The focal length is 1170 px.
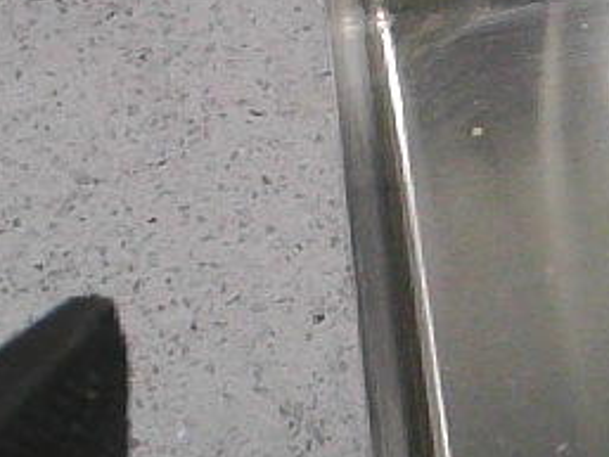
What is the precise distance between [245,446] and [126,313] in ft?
0.138

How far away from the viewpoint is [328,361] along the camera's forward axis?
0.277m

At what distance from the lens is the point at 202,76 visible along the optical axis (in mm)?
305

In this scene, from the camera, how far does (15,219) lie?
0.296 meters

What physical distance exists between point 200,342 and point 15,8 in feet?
0.355

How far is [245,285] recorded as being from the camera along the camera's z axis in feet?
0.933

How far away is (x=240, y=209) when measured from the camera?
29.0 centimetres

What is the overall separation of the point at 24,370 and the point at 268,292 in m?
0.184

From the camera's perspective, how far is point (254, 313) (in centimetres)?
28.2

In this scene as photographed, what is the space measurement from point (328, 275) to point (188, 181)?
0.141 feet

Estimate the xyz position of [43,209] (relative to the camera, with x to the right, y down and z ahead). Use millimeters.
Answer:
(-63, -5, 296)

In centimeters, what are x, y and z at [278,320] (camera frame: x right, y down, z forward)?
(-0.6, 2.1, 28.1)

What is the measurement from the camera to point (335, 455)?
271mm

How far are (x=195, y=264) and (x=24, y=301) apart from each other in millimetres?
40

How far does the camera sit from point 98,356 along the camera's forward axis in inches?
4.39

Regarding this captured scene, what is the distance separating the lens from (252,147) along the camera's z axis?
29.6cm

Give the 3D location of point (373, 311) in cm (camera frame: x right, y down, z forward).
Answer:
(1.6, 1.9, 28.0)
